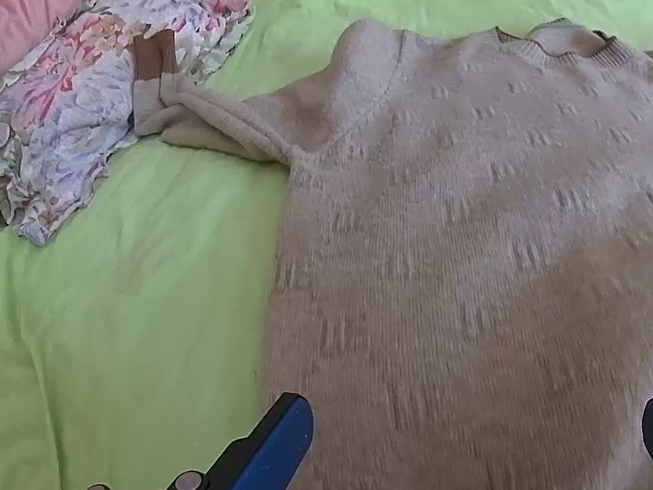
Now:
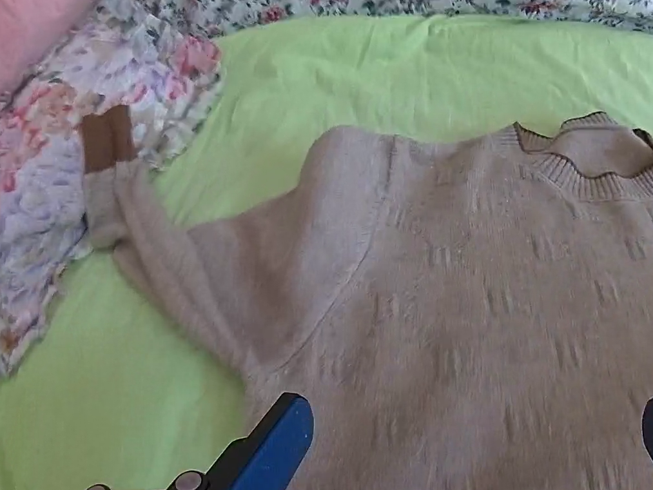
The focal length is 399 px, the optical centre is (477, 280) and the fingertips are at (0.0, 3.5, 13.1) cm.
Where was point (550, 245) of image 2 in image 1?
[522, 85]
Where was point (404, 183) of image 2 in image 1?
[411, 59]
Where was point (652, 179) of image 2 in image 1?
[605, 58]
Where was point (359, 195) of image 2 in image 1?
[379, 59]
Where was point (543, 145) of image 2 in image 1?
[517, 39]
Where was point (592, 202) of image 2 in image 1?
[555, 68]
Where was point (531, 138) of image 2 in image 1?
[508, 38]
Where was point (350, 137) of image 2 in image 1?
[372, 25]
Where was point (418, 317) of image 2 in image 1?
[425, 121]
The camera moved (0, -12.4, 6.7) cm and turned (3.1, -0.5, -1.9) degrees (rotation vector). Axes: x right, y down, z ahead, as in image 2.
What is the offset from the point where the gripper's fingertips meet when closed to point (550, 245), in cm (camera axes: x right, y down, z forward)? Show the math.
Same point in image 1: (522, 85)
Lens distortion: too large to triangulate
Estimated depth ≈ 25.0 cm
Right of the camera = (x − centre x) × depth ÷ focal length = (550 − 477) × 25.0 ÷ 399 = 4.6 cm
Down from the camera = (y − centre y) × depth ÷ focal length = (245 − 280) × 25.0 ÷ 399 = -2.2 cm
From the fingertips = (right, down, depth) − fingertips = (4.6, -2.2, 25.0) − (0.0, 3.5, 13.1) = (4.6, -5.7, 11.9) cm
Would closing now pinch that exact spot? no
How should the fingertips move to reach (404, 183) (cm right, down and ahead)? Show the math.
Same point in image 1: (411, 59)
Lens distortion: too large to triangulate
Estimated depth ≈ 27.7 cm
Right of the camera ≈ -5.2 cm
Down from the camera ≈ -6.9 cm
From the fingertips = (right, down, depth) − fingertips = (-5.2, -6.9, 27.7) − (0.0, 3.5, 13.1) = (-5.2, -10.4, 14.6) cm
Would closing now pinch that exact spot? no
